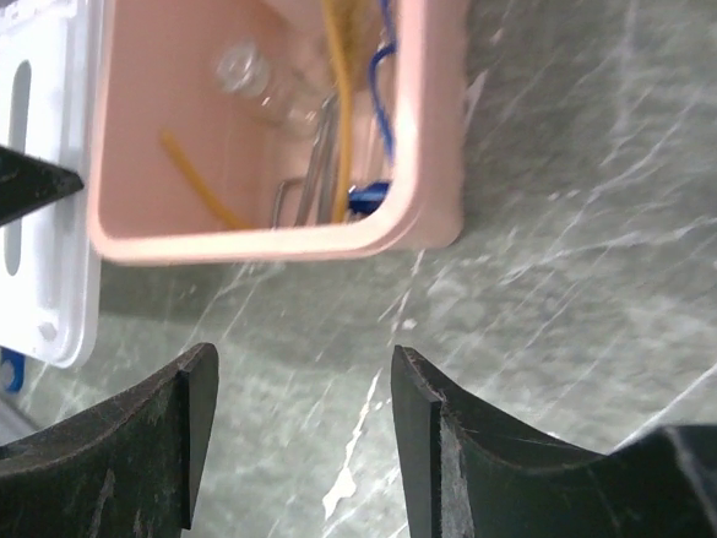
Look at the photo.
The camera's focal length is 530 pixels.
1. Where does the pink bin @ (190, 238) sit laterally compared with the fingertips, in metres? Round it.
0.06 to the left
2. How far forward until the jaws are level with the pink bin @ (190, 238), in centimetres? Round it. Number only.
11
